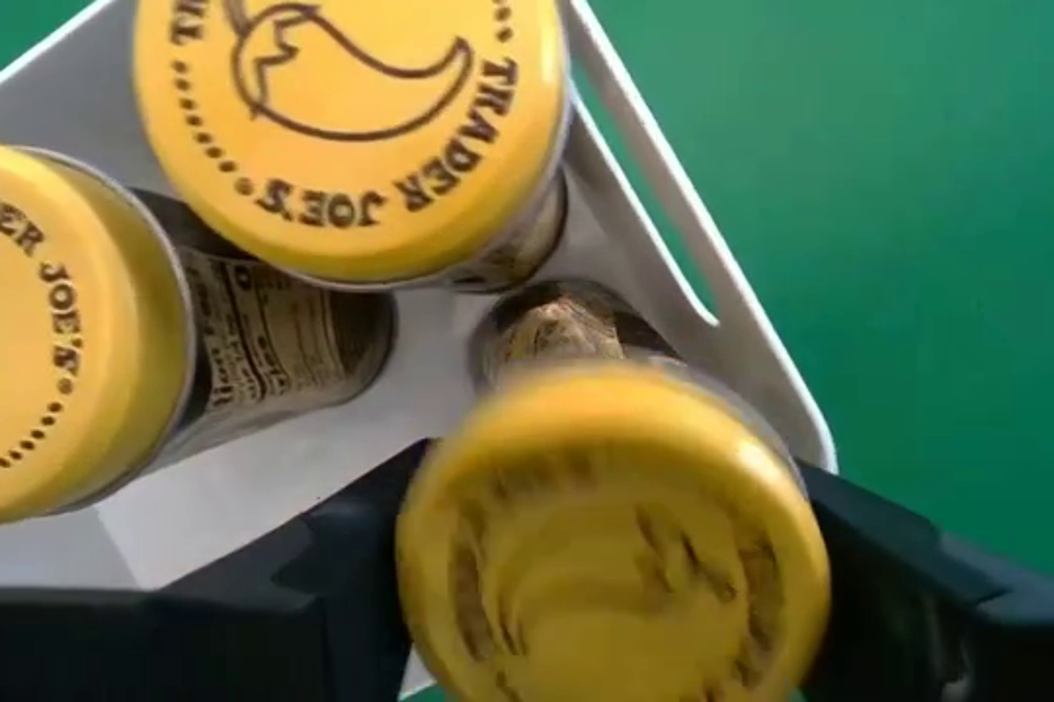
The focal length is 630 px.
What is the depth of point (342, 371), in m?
0.145
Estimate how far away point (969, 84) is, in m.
0.167
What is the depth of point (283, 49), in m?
0.066
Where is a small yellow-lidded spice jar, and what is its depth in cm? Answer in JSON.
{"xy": [609, 531], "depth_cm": 6.9}
